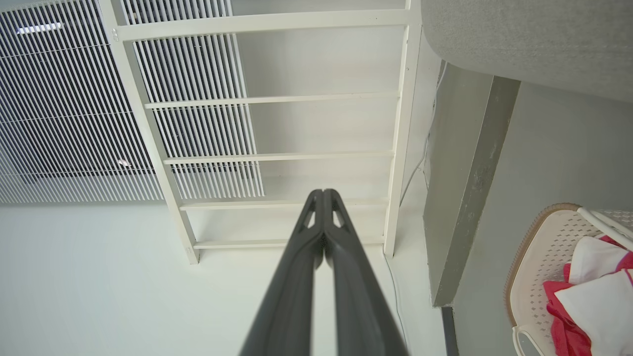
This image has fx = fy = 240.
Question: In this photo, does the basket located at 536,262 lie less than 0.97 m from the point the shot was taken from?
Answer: Yes

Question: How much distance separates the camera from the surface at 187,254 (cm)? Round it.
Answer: About 103 cm.

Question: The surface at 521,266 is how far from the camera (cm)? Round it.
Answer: About 43 cm from the camera.

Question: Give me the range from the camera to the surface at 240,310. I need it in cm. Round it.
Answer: The surface at 240,310 sits about 98 cm away.

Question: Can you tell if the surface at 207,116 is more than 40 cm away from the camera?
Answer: Yes

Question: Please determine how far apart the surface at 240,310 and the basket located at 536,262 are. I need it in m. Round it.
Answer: ~0.99 m

